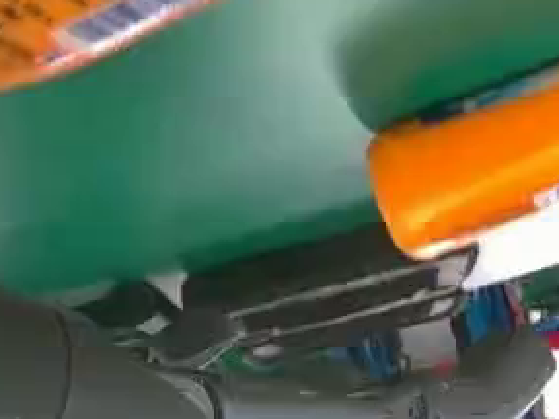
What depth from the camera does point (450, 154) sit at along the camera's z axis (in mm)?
442

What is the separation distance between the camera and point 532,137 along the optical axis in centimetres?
42.3

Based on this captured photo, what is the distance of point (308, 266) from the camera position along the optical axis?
71.3 cm

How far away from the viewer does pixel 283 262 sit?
0.720 metres
